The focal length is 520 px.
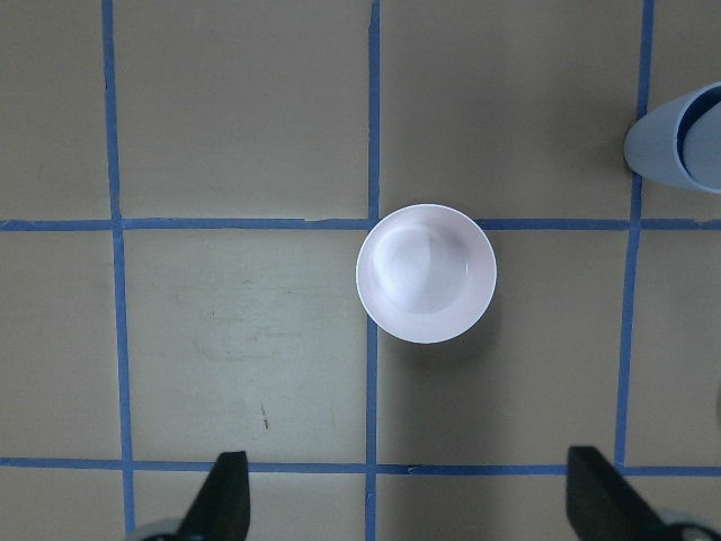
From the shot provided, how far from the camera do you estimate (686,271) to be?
1.584 feet

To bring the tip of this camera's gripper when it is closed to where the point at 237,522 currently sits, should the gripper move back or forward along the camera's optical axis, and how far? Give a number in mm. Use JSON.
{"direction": "back", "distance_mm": 27}

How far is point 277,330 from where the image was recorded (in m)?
0.496

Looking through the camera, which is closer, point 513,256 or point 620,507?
point 620,507

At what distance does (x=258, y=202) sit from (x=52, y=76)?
219mm

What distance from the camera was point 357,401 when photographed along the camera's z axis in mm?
503

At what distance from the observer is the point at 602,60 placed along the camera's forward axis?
46.3 centimetres

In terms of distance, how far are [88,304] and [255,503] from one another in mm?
252

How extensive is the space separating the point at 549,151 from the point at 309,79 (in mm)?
226

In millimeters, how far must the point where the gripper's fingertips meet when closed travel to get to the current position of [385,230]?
325

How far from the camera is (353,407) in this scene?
0.503 metres

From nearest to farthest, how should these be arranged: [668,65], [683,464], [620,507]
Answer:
[620,507] < [668,65] < [683,464]

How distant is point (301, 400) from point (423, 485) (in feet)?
0.476

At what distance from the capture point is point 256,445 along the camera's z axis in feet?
1.672

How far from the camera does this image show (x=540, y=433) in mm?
502

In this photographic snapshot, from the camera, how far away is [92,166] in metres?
0.482

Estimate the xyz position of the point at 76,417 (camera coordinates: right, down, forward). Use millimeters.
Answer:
(-281, 142, 510)

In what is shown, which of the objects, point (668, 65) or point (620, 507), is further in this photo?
point (668, 65)

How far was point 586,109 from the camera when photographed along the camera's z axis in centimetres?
46.8

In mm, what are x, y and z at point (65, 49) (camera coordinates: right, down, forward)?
(-269, -203, 471)

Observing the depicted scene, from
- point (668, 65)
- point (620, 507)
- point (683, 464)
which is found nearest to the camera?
point (620, 507)

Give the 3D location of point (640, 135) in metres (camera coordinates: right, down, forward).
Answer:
(0.230, -0.114, 0.433)

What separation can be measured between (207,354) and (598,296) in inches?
14.67

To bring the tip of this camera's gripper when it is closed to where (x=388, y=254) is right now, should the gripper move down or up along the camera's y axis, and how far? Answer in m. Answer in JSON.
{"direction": "up", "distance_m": 0.075}

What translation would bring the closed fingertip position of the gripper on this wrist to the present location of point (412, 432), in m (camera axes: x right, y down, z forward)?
(0.035, 0.097, 0.345)

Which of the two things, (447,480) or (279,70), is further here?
(447,480)

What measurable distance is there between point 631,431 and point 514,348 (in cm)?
14.0
